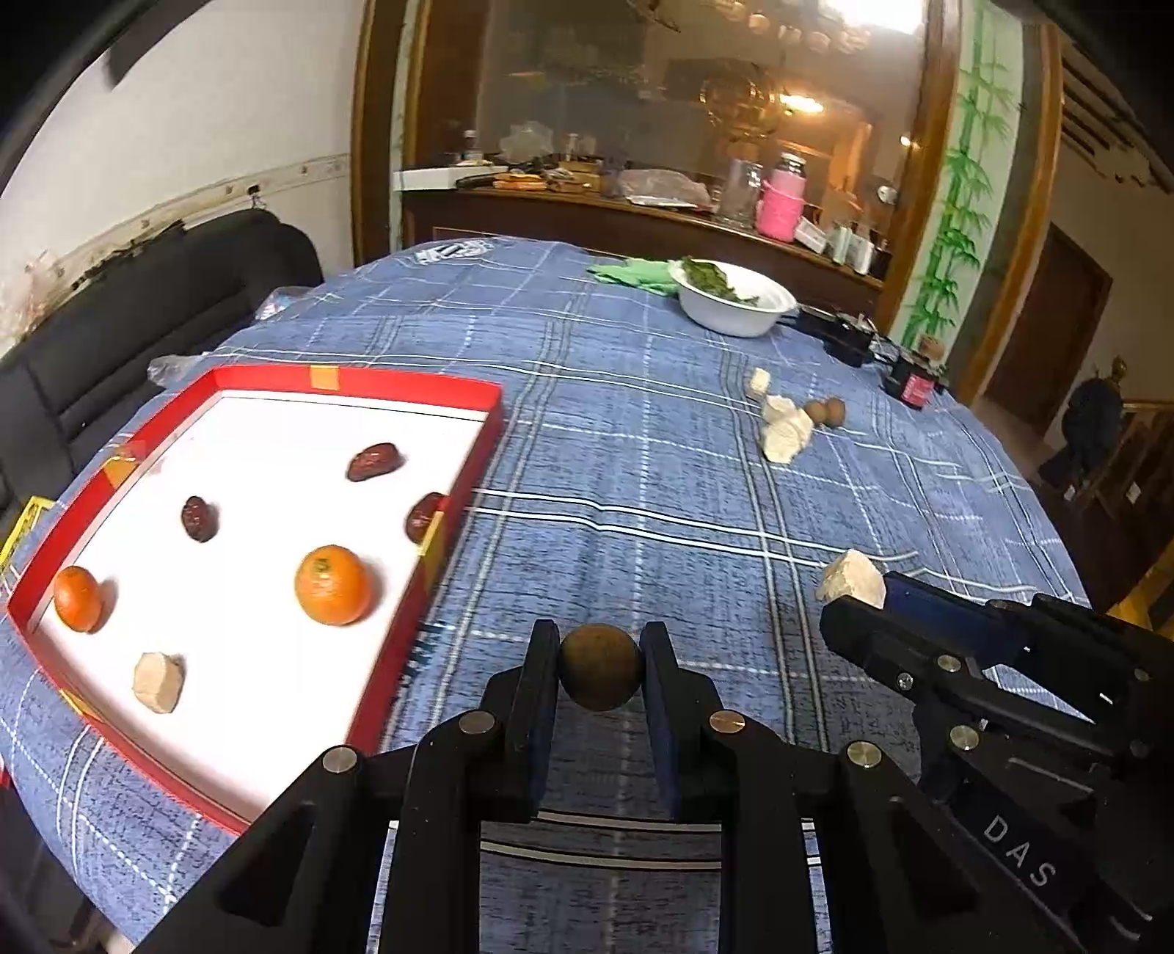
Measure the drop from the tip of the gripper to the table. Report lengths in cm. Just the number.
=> 4.3
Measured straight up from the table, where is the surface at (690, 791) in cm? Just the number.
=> 8.2
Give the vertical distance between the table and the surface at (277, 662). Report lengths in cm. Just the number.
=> 0.0
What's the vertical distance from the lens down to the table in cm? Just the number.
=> 15.9
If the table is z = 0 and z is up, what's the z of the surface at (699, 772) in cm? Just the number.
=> 8.1
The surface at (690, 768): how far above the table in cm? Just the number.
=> 8.1
